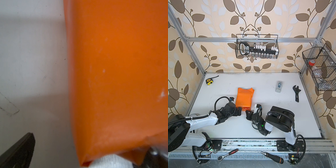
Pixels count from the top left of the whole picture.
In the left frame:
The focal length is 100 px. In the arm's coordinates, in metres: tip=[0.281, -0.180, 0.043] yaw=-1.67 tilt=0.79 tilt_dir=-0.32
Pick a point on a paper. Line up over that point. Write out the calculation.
Paper: pixel (138, 73)
Spot straight below the gripper: (76, 133)
Gap right in the picture ≈ 0.037 m
Gap up in the picture ≈ 0.051 m
Picture right, in the arm's axes = (cos(yaw), sin(yaw)) = (cos(-1.67), sin(-1.67)) = (-0.099, -0.995)
Picture up, in the arm's axes = (-sin(yaw), cos(yaw)) = (0.995, -0.099)
Move = gap right × picture right + gap up × picture up = 0.037 × (-0.099, -0.995) + 0.051 × (0.995, -0.099) = (0.047, -0.042) m
New position = tip + move = (0.281, -0.180) + (0.047, -0.042) = (0.328, -0.222) m
Length of the move = √(0.047² + (-0.042)²) = 0.063 m
Lined up before moving (within 0.02 m)? 0.063 ≥ 0.02, so no
